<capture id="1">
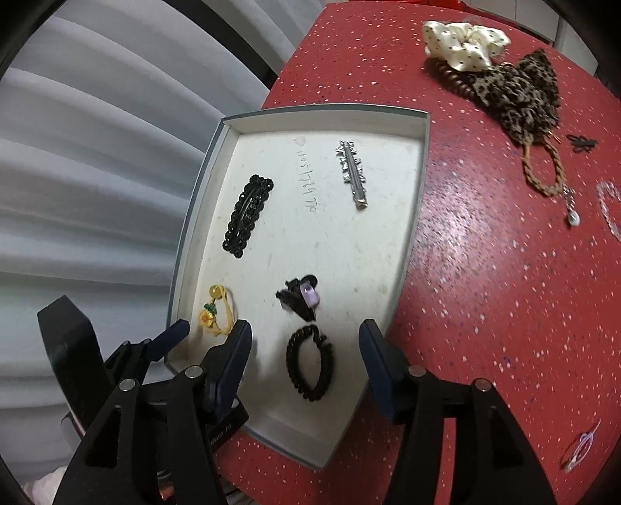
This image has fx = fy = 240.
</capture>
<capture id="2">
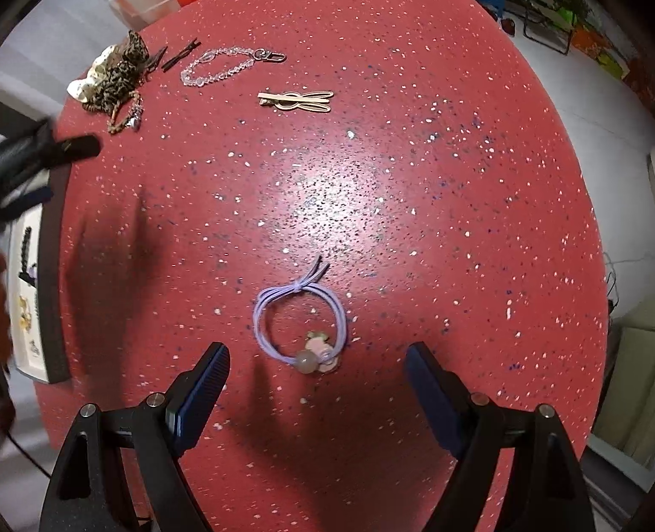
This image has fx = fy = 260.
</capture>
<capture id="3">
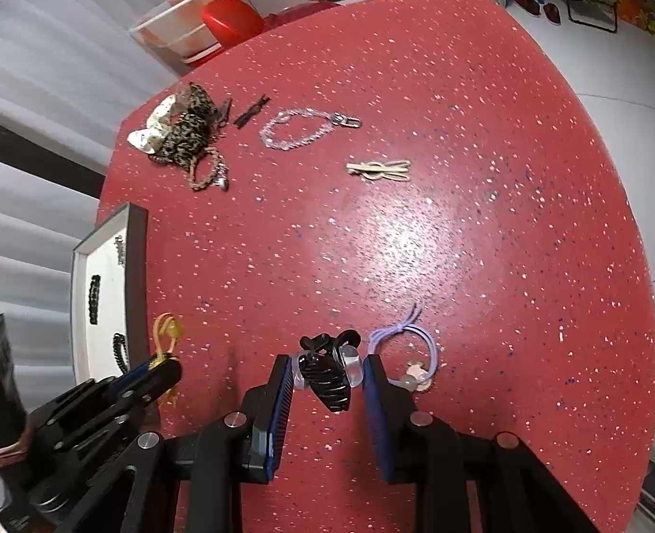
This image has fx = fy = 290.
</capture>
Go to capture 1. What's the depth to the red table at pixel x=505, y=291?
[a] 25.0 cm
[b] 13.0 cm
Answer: b
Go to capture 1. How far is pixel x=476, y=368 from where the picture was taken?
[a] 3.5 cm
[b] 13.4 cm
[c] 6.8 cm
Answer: b
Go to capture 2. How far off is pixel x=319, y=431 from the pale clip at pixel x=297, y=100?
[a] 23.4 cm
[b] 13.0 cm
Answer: a
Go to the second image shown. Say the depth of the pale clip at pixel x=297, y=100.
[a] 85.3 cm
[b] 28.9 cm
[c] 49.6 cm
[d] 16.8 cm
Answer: d
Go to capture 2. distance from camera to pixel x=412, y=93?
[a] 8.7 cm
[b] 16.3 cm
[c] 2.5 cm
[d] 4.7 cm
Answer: b
